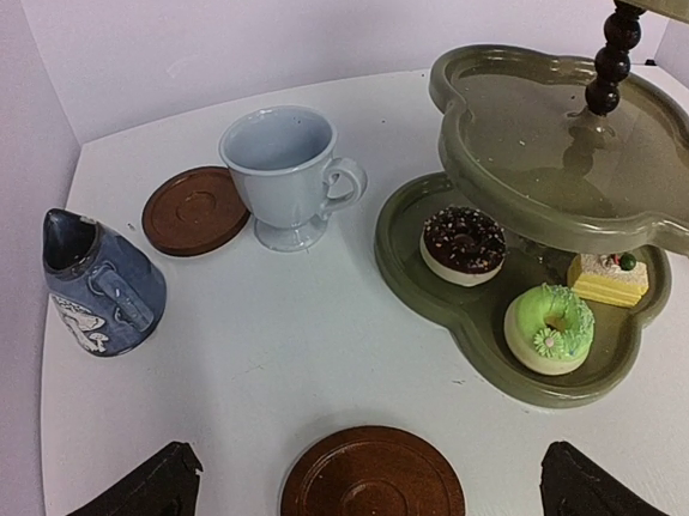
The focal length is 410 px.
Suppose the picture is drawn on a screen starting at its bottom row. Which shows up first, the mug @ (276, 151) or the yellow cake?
The yellow cake.
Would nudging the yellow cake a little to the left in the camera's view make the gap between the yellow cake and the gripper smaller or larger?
Smaller.
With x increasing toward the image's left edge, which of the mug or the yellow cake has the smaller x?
The yellow cake.
